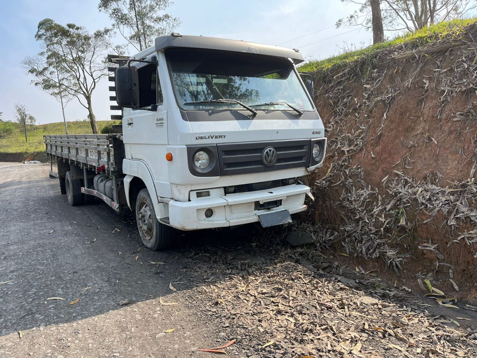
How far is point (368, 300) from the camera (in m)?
3.466
